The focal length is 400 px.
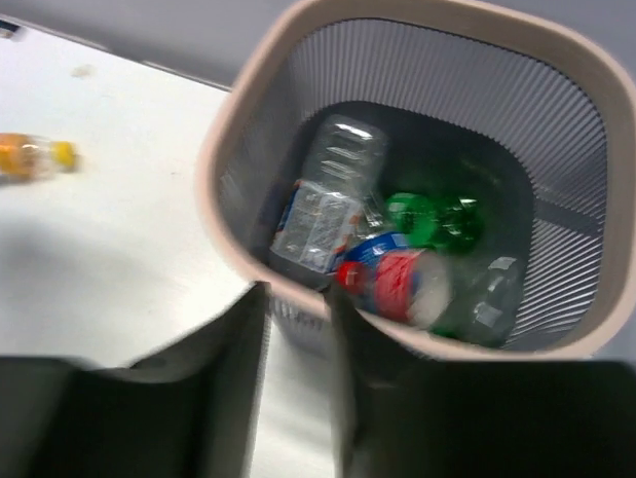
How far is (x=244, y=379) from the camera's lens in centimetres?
9.8

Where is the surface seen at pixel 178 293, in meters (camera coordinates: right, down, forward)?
(-0.176, 0.069, 0.502)

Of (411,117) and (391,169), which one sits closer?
(411,117)

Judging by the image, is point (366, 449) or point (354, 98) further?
point (354, 98)

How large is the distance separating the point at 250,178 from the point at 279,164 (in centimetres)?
6.2

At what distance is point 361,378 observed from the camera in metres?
0.06

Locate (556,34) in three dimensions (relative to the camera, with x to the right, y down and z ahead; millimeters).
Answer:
(169, -145, 286)

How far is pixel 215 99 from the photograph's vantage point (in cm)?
63.4

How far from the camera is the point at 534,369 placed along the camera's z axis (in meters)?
0.03

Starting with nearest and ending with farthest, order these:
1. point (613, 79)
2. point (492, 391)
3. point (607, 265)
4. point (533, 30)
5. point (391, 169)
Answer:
point (492, 391), point (607, 265), point (613, 79), point (533, 30), point (391, 169)

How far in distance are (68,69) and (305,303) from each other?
68.3 cm

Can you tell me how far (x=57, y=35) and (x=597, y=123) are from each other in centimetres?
81.2

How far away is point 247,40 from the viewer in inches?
22.81

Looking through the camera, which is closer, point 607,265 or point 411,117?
point 607,265

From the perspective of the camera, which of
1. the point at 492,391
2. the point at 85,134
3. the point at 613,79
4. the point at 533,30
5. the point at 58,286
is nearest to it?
the point at 492,391

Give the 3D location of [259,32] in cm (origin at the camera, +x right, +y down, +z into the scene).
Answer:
(-8.1, -28.6, 55.9)

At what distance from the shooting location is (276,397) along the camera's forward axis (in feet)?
1.49

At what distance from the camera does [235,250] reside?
0.20 m

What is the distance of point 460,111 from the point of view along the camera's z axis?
1.234 feet

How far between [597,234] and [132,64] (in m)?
0.70

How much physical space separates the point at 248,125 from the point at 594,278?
22.9 centimetres

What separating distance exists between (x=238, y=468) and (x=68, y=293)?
1.644ft

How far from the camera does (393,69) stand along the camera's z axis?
0.37 meters
